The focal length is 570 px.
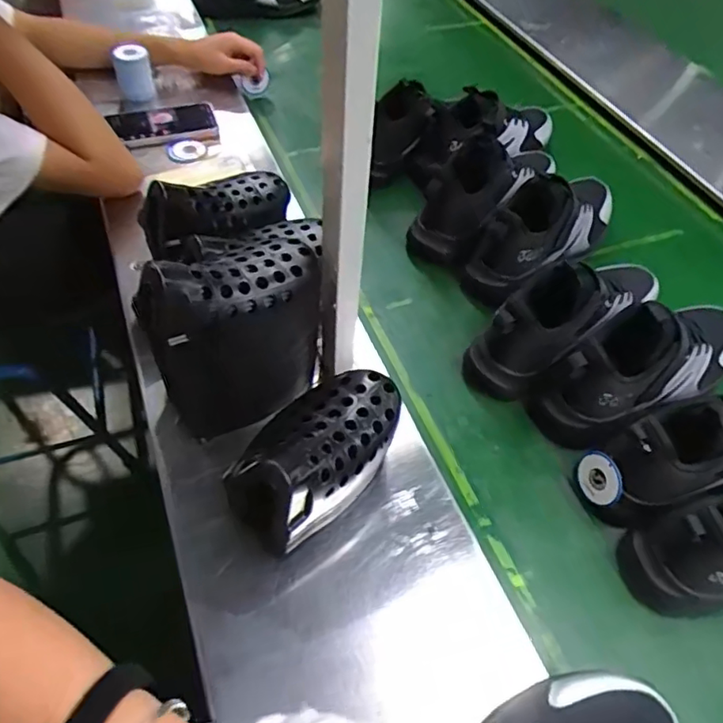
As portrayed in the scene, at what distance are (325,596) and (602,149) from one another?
0.855 metres

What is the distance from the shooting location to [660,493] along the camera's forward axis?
498 mm

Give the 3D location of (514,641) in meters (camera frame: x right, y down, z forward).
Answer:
(0.182, 0.332, 0.673)

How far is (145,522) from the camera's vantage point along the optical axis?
1270 millimetres

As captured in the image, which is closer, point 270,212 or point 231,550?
point 231,550

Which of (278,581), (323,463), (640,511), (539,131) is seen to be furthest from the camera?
(539,131)

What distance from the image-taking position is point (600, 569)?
501 millimetres

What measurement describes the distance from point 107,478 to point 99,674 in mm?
1045

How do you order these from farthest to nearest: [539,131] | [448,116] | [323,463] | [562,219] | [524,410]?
[539,131]
[448,116]
[562,219]
[524,410]
[323,463]

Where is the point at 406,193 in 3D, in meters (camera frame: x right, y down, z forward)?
(0.063, -0.237, 0.799)

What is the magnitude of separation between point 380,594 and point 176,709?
164 millimetres

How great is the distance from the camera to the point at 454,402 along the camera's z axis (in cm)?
60.8

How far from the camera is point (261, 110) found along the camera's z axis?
94.9 cm

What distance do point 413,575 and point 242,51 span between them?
80.5cm

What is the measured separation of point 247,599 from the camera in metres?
0.437

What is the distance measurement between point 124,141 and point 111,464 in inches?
32.51

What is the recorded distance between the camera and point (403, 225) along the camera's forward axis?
753 mm

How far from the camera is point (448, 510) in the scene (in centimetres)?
49.6

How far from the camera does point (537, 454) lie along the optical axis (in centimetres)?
56.0

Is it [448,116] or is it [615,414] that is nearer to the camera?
[615,414]

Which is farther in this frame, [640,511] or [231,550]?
[640,511]

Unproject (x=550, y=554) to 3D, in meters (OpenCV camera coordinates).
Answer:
(0.168, 0.172, 0.505)

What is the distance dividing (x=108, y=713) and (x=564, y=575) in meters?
0.364
